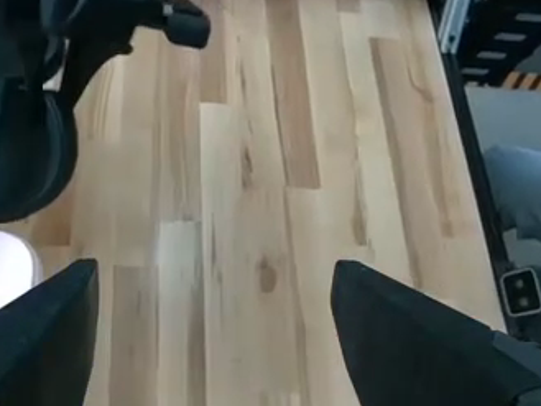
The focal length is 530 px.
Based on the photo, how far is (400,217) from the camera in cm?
61.9

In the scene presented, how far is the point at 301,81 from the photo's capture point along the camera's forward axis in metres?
0.656

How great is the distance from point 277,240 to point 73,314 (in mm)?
488

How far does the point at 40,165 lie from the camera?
34.6 centimetres

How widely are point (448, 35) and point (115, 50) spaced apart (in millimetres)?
522

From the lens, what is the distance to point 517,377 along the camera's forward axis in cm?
6.8

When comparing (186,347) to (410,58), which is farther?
(410,58)

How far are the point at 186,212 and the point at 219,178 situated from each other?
55 mm

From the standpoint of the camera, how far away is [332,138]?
0.636 meters

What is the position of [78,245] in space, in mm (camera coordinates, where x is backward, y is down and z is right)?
(-505, 43, -190)

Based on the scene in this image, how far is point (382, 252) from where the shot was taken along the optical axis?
0.597m

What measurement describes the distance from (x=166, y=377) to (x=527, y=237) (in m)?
0.797

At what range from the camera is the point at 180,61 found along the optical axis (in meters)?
0.620

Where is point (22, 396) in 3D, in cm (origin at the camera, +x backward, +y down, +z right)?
(-6.3, 2.4, -3.1)

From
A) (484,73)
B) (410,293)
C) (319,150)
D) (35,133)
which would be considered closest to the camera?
(410,293)

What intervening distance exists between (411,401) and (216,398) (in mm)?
442

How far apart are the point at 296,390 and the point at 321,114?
0.312 metres

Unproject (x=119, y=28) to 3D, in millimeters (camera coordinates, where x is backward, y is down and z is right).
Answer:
(-313, -107, -92)

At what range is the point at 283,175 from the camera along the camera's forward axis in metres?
0.599

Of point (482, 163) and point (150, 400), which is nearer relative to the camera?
point (150, 400)

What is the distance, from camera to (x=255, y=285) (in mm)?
542

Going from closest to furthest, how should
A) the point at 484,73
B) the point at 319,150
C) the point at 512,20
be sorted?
the point at 319,150, the point at 512,20, the point at 484,73

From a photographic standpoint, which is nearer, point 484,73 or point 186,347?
point 186,347
